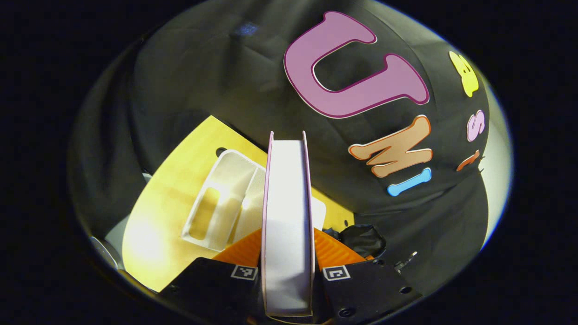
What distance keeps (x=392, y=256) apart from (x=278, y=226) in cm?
133.9

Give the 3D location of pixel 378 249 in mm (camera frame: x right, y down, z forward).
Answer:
(351, 380, 408)

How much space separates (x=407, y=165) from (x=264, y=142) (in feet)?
2.00

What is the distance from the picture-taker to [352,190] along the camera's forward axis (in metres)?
0.70

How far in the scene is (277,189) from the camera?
0.12 metres

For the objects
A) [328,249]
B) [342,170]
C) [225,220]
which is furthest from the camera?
[342,170]

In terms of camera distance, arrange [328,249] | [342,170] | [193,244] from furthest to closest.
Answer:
1. [342,170]
2. [193,244]
3. [328,249]

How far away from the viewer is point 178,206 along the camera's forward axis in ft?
0.97

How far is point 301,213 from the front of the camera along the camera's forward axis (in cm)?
11.0

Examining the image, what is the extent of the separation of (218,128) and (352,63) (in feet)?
1.63

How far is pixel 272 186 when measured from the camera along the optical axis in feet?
0.41

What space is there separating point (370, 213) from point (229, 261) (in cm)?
109.8

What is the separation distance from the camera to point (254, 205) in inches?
16.04

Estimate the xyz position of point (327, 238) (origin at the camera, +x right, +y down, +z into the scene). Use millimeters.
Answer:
(34, 75, 112)

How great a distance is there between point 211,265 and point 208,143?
1.542ft

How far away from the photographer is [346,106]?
305mm

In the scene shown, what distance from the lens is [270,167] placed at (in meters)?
0.14

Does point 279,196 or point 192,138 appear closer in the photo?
point 279,196

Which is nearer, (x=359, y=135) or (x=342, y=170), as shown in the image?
(x=359, y=135)

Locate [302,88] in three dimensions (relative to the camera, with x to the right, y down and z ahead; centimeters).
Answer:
(3.5, -21.4, 33.7)

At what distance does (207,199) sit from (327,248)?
1.265 feet

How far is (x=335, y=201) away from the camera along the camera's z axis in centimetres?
85.7
